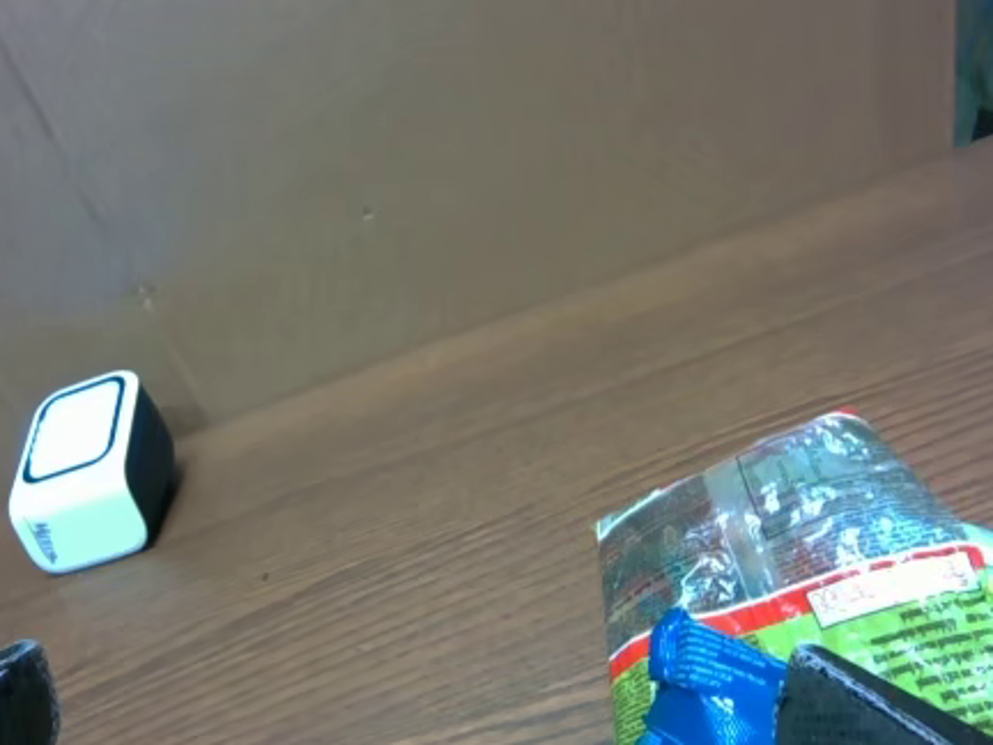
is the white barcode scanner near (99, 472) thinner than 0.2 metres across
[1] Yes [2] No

1

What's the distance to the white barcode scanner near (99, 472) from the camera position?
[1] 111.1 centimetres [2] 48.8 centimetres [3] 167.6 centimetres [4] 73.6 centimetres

2

